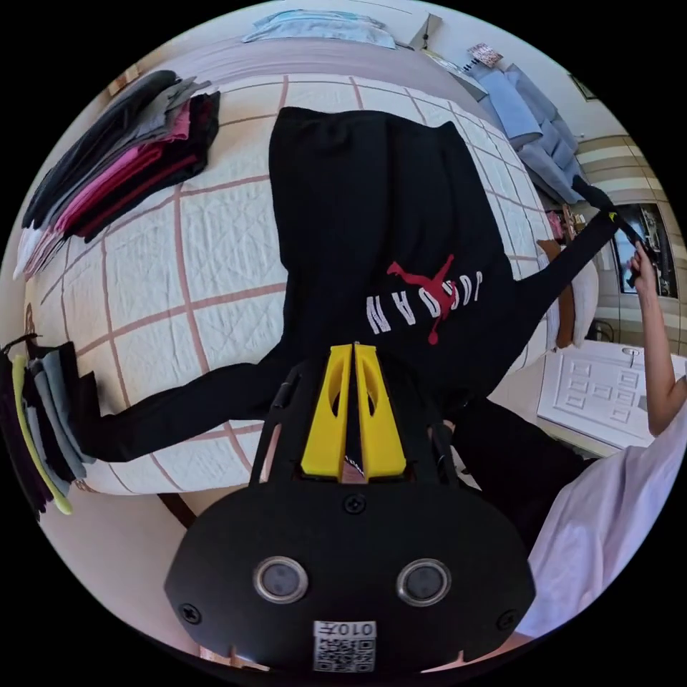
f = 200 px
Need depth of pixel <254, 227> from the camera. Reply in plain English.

Pixel <254, 227> is at a depth of 23.0 cm.

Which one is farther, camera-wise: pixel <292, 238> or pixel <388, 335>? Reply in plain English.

Of pixel <292, 238> and pixel <388, 335>, the one sitting further away is pixel <388, 335>.

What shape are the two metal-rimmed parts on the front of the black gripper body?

Round, like circles.

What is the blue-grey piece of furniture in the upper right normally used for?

It is a sofa, used for sitting or lounging on.

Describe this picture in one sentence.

A gripper with yellow jaws is held over a black top spread out on a bed, with piles of folded clothes nearby and a person's arm at the right.

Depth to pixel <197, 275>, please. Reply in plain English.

The depth of pixel <197, 275> is 21.7 cm.

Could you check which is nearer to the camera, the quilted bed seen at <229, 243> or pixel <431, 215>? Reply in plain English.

Looking at the quilted bed seen at <229, 243> and pixel <431, 215>, what sits nearer the lens is the quilted bed seen at <229, 243>.

